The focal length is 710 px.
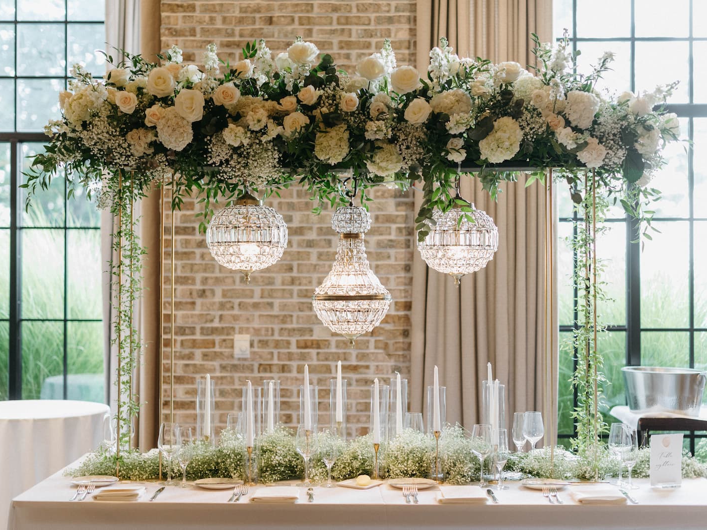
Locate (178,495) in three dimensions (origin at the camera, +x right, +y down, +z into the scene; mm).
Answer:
(-511, 673, 2073)

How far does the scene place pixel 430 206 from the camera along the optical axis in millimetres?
2195

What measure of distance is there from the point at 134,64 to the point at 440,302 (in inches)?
80.8

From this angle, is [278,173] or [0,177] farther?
[0,177]

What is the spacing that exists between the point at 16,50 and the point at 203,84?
2.79 metres

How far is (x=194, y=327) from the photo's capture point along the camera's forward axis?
3.70 metres

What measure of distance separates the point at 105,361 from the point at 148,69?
2214mm

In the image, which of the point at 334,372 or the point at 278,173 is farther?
the point at 334,372

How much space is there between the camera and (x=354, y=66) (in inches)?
145

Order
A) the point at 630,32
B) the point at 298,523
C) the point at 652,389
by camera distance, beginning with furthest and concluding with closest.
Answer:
the point at 630,32
the point at 652,389
the point at 298,523

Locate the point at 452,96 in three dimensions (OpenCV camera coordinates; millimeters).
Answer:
(297, -510, 2149)

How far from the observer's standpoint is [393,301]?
3.70 m

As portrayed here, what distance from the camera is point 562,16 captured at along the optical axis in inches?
160

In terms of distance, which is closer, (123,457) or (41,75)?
(123,457)

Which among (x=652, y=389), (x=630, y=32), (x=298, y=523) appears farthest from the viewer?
(x=630, y=32)

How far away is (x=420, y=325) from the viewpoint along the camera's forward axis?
3703 millimetres

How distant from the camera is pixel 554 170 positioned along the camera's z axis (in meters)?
2.40

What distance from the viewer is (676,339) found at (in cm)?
405

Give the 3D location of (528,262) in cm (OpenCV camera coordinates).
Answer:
(92, -1, 375)

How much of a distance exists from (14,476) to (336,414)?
1781mm

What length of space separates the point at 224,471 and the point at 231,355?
1.53m

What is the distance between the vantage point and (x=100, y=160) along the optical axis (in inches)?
88.6

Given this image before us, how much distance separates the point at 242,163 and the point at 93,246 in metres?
2.48
